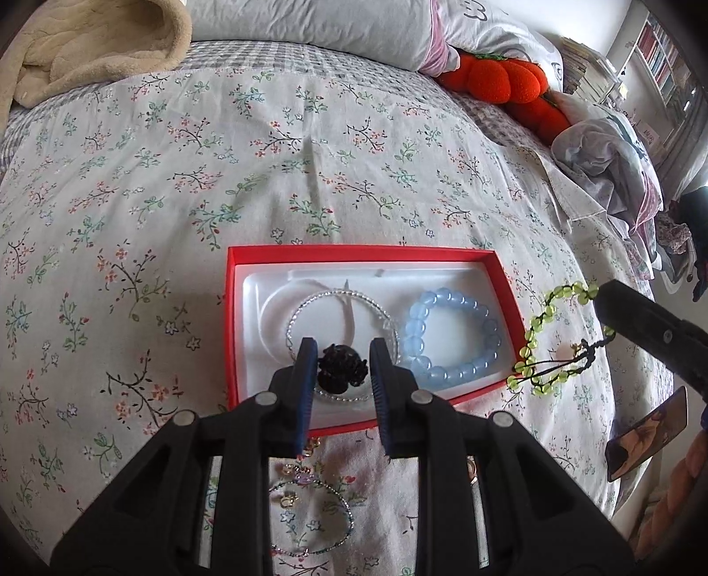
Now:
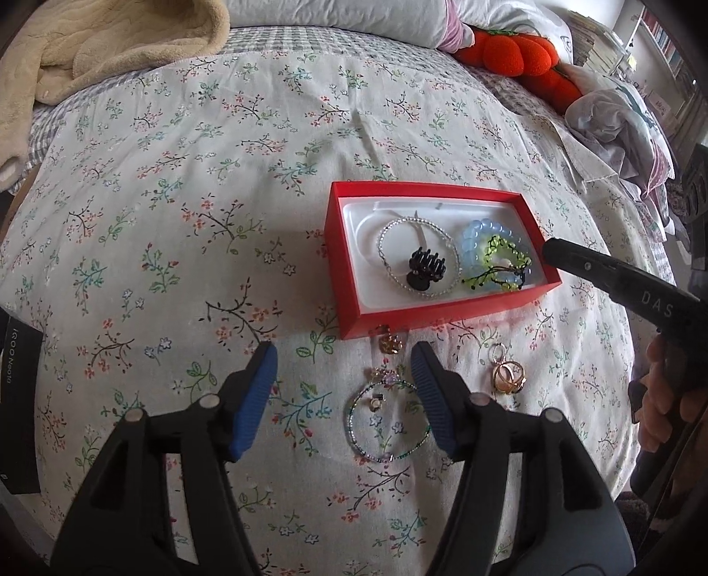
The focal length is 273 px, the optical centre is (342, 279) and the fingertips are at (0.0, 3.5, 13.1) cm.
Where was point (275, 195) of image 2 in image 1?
[188, 247]
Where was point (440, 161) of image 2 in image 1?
[399, 203]
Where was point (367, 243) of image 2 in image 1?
[274, 327]
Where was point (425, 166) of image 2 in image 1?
[379, 209]
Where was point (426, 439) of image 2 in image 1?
[346, 540]
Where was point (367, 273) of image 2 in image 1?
[267, 366]
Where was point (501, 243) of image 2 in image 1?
[461, 318]
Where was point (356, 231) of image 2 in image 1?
[262, 309]
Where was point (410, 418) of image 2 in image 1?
[328, 518]
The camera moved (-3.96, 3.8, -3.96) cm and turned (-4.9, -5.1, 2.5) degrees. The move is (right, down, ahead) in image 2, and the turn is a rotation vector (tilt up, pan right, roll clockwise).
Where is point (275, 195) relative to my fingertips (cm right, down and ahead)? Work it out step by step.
In image 1: (188, 247)
Lens distortion: too large to triangulate
Depth by eye ≈ 22.2 cm
Right of the camera ≈ -5.7 cm
Down from the camera ≈ -7.2 cm
Offset = (right, down, depth) - fingertips = (-5.7, -7.2, 22.2) - (0.0, 3.5, 13.1) = (-5.7, -10.7, 9.1) cm
Between the fingers? no
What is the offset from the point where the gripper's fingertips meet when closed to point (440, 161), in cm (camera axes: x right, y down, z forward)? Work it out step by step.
In image 1: (399, 203)
Lens distortion: too large to triangulate
Depth by eye ≈ 28.0 cm
Right of the camera ≈ 11.3 cm
Down from the camera ≈ -13.5 cm
Offset = (right, down, depth) - fingertips = (11.3, -13.5, 28.0) - (0.0, 3.5, 13.1) = (11.3, -17.0, 14.9) cm
Between the fingers? no
